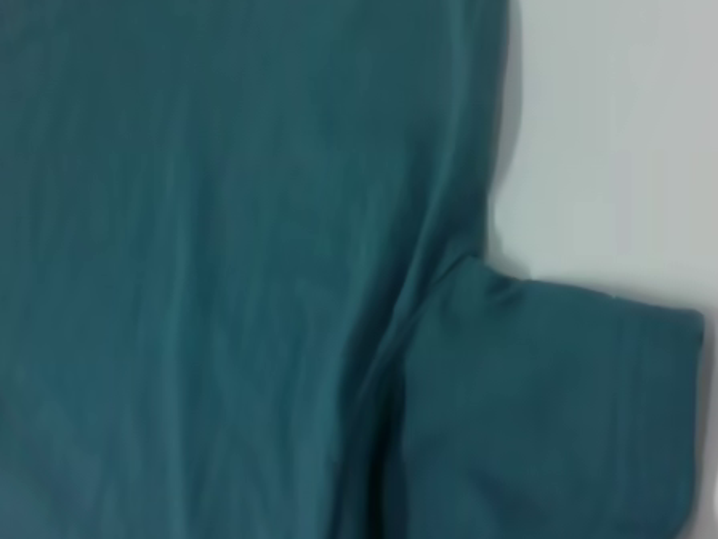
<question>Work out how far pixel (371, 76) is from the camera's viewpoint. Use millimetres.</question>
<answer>373 mm</answer>
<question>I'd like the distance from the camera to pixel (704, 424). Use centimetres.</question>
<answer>26.1 cm</answer>
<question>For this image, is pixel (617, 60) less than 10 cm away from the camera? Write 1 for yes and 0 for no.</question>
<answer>0</answer>
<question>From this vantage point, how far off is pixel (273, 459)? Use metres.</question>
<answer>0.328 m</answer>
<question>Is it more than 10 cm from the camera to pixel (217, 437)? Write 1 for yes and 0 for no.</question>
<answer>1</answer>
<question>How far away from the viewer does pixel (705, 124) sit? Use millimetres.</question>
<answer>291 mm</answer>
